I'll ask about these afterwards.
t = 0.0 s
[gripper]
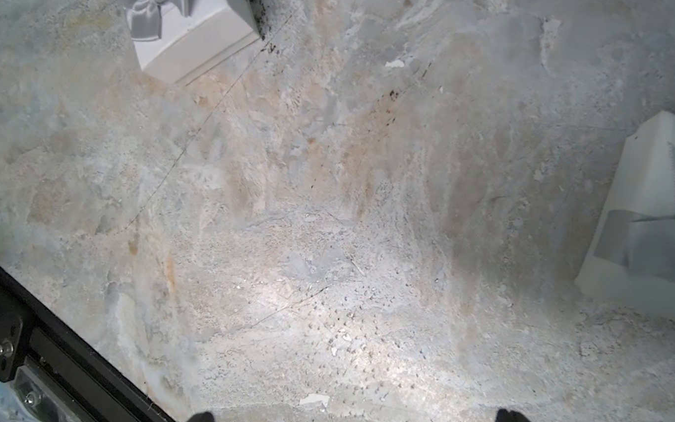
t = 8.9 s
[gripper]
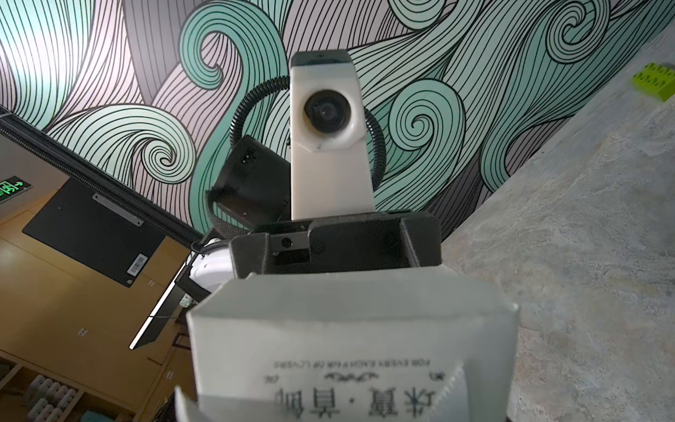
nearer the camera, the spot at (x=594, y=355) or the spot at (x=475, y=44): The spot at (x=594, y=355).
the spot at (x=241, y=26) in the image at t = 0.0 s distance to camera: 23.0 centimetres.
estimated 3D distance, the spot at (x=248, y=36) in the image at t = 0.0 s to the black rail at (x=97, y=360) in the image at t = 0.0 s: 27.2 centimetres.
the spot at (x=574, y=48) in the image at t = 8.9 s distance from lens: 61.8 centimetres.
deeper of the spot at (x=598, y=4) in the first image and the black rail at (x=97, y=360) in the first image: The black rail at (x=97, y=360) in the first image.
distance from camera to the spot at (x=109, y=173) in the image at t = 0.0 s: 28.5 centimetres.
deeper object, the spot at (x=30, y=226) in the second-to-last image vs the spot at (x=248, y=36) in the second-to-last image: The spot at (x=30, y=226) in the second-to-last image.
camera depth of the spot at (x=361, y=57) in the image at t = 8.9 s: 62.0 centimetres.
